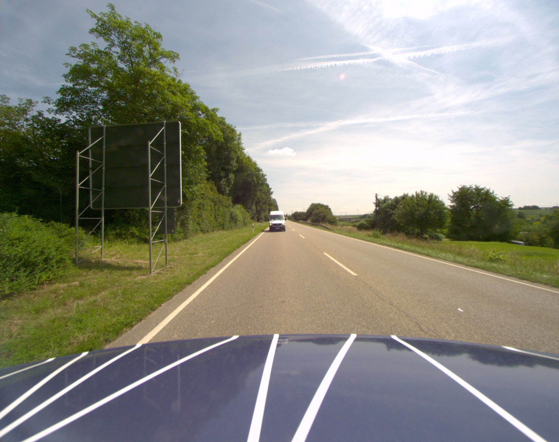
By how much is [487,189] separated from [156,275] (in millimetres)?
69603

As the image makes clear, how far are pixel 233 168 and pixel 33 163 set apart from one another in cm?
2025

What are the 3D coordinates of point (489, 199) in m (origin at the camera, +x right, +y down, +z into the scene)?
(47.58, -4.81, 52.46)

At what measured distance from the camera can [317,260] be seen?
9217mm

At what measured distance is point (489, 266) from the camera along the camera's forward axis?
9.47m

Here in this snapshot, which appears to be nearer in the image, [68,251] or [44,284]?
[44,284]

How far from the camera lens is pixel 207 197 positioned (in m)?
21.7

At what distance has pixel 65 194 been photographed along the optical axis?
39.1 feet

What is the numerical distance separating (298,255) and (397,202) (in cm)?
4630

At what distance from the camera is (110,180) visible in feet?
26.7

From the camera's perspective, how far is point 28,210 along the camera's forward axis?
34.9ft

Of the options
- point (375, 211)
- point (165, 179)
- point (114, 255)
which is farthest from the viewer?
point (375, 211)

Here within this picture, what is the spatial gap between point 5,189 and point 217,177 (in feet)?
60.3

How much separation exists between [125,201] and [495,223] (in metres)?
66.7

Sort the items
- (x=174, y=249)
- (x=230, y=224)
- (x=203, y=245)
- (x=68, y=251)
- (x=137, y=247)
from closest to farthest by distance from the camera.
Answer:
(x=68, y=251), (x=137, y=247), (x=174, y=249), (x=203, y=245), (x=230, y=224)

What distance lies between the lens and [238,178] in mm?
35983

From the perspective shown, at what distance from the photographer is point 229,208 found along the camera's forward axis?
31568 mm

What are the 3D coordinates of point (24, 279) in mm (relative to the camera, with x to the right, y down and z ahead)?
(-5414, 1238, 4783)

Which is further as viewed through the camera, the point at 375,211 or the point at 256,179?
the point at 375,211

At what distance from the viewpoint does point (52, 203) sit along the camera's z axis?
1162 cm

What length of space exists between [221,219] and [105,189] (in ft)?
53.8

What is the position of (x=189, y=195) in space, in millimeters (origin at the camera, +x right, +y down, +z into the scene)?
(-6223, -1718, 15682)

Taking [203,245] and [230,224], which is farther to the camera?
[230,224]
